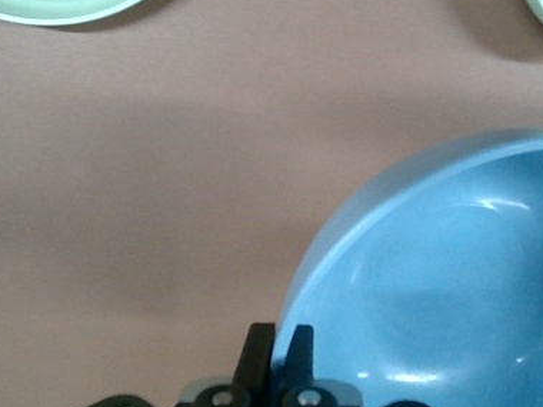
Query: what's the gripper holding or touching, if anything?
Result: It looks to be gripping the rim of the blue bowl between its black fingers.
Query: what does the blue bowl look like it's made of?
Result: It looks like a smooth, glossy hard material, probably plastic.
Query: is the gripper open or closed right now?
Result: Nearly closed
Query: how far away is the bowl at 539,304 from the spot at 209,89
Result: 222mm
